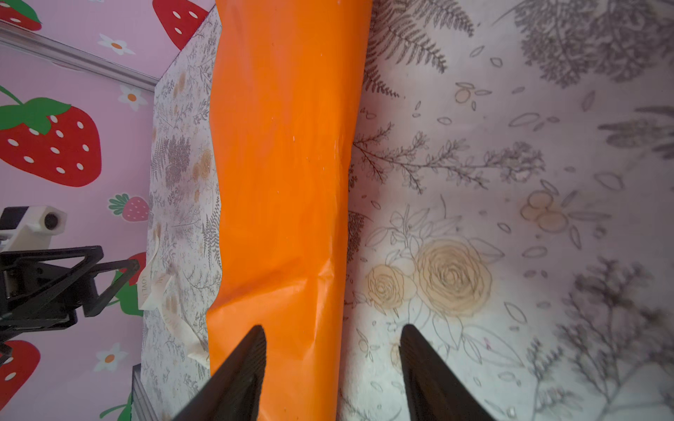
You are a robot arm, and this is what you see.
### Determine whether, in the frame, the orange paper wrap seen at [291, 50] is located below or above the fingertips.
above

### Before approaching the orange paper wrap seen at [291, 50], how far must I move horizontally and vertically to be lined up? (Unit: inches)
1.0 to the left, 4.0 up

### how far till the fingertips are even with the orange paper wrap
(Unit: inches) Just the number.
4.6

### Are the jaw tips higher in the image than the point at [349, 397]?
yes

